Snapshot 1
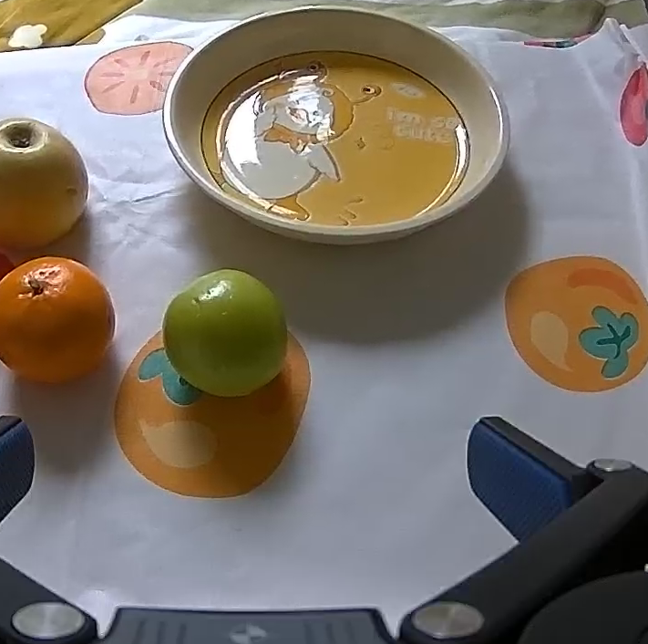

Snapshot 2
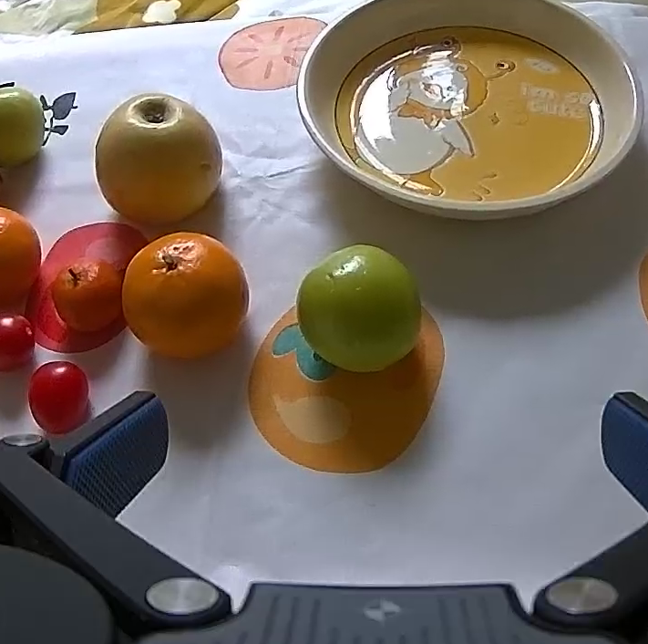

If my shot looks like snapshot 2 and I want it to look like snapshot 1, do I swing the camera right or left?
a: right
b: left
a

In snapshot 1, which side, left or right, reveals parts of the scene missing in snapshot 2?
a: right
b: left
a

